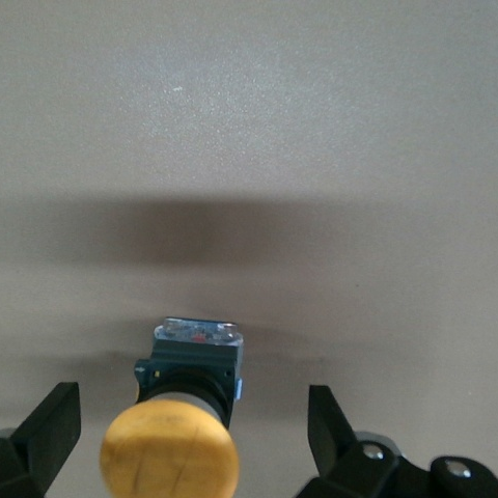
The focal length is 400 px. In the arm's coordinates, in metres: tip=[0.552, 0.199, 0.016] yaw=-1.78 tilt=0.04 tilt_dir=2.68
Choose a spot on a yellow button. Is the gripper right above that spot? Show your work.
Yellow button: at (167, 448)
Going straight down, the gripper lands at: (201, 370)
Gap right in the picture ≈ -0.005 m
Gap up in the picture ≈ 0.016 m (measured in the arm's xy plane; from this camera angle, the point appears below the landing spot)
Picture right, in the arm's axes = (cos(yaw), sin(yaw)) = (cos(-1.78), sin(-1.78)) = (-0.208, -0.978)
Picture up, in the arm's axes = (-sin(yaw), cos(yaw)) = (0.978, -0.208)
Move = gap right · picture right + gap up · picture up = -0.005 · (-0.208, -0.978) + 0.016 · (0.978, -0.208) = (0.017, 0.002) m
Goal = tip + move = (0.552, 0.199) + (0.017, 0.002) = (0.569, 0.201) m
Length of the move = √(0.017² + 0.002²) = 0.017 m
Lined up (within 0.02 m)? 0.017 < 0.02, so yes
